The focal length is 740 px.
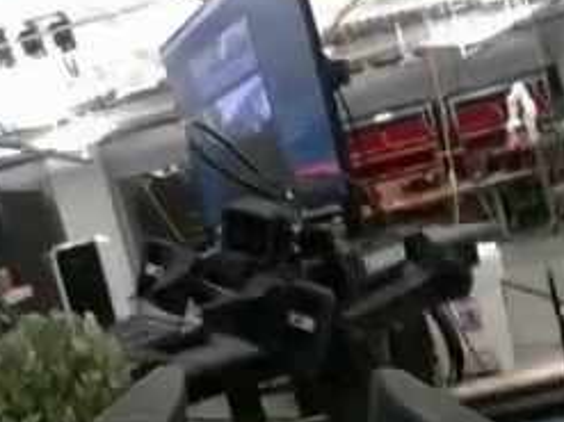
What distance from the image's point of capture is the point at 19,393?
653 mm

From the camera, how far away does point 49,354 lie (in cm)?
67.3

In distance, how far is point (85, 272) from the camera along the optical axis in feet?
6.923

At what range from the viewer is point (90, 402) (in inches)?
26.43

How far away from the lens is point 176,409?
89mm

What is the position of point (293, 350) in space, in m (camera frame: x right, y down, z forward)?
(0.009, 0.133, 0.699)

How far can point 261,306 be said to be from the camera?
0.626 metres

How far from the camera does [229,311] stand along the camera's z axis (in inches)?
24.33

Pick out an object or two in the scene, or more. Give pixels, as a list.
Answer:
- dark monitor [261,76]

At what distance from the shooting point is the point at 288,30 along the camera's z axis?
3.814ft
